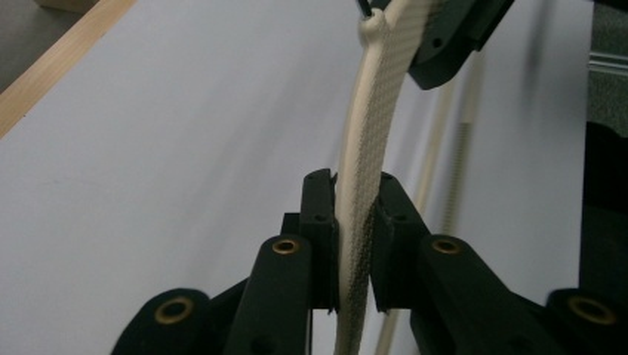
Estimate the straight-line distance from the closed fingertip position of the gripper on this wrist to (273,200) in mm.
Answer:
140

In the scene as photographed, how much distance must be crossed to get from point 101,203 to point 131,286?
0.270 ft

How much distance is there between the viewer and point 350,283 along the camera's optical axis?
81mm

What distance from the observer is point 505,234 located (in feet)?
0.693

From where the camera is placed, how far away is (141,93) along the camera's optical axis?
324 mm

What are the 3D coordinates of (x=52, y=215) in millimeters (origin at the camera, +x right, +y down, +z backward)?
(-221, 32, -269)

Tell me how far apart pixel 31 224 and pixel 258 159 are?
7.82 inches

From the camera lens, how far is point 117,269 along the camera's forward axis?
238 millimetres

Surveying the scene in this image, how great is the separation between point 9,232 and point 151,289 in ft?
0.486

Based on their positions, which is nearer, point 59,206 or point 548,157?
point 548,157

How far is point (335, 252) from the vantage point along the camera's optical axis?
78 millimetres

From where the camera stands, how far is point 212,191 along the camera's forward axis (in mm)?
258

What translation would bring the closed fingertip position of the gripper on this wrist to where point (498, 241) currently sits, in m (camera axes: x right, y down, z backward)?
(0.111, 0.035, -0.096)

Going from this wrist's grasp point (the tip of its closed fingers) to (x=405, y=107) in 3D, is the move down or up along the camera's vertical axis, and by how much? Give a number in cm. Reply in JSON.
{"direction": "up", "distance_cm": 6.7}

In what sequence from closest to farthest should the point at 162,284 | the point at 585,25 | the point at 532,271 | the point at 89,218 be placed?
the point at 532,271 < the point at 162,284 < the point at 89,218 < the point at 585,25

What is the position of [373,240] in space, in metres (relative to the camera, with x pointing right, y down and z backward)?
(0.015, 0.016, -0.083)

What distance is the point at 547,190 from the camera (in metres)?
0.220

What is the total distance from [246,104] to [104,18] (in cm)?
29.7

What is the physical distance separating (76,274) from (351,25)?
1.079 ft

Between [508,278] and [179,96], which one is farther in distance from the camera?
[179,96]

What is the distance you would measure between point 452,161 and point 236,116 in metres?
0.188

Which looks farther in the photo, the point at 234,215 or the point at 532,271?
the point at 234,215

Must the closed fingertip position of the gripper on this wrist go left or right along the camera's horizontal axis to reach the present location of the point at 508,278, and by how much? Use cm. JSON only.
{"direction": "right", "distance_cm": 11.1}

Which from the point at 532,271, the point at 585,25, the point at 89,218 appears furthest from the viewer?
the point at 585,25

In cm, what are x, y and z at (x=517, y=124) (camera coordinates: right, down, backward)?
(15.8, -4.1, -24.8)

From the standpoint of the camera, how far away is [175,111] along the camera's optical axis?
1.004 feet

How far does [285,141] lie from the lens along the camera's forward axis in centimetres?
27.3
